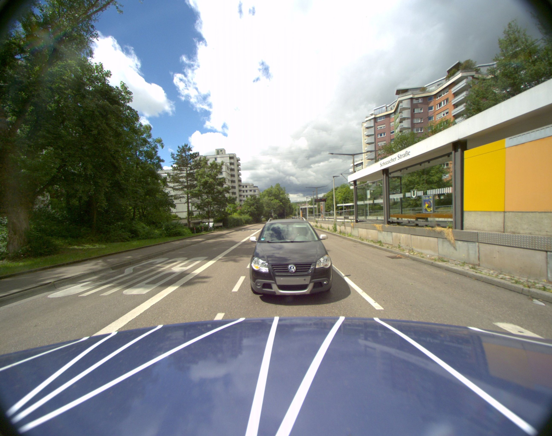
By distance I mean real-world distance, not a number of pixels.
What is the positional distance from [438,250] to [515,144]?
3.19 m

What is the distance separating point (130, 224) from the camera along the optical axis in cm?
1799

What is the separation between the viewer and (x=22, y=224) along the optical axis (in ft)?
25.9

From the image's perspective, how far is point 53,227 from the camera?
13.2 meters

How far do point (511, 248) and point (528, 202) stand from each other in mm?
969

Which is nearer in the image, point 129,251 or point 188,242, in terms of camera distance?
point 129,251

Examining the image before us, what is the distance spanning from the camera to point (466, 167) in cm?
491

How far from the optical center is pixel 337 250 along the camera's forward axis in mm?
9232

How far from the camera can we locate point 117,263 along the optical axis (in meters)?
7.40

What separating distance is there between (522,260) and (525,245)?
1.04 feet

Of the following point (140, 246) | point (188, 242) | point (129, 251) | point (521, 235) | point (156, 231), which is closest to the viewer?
point (521, 235)

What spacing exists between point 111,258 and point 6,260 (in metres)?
3.40

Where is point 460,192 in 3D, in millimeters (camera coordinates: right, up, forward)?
(4867, 735, 5131)

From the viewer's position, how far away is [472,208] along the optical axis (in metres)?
4.86

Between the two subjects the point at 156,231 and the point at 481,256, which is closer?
the point at 481,256

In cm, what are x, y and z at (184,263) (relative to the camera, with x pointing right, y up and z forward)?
(-364, -171, 766)

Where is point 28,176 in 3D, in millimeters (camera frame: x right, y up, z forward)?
(-9164, 1617, 7141)

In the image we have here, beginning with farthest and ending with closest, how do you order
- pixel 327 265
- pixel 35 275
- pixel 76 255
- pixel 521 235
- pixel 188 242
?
pixel 188 242 > pixel 76 255 > pixel 35 275 > pixel 521 235 > pixel 327 265

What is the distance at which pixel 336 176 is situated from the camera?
55.6ft

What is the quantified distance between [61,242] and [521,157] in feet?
63.0

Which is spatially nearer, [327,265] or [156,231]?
[327,265]

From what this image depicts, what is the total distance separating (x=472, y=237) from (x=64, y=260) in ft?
45.7

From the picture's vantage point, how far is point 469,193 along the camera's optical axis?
4908 mm
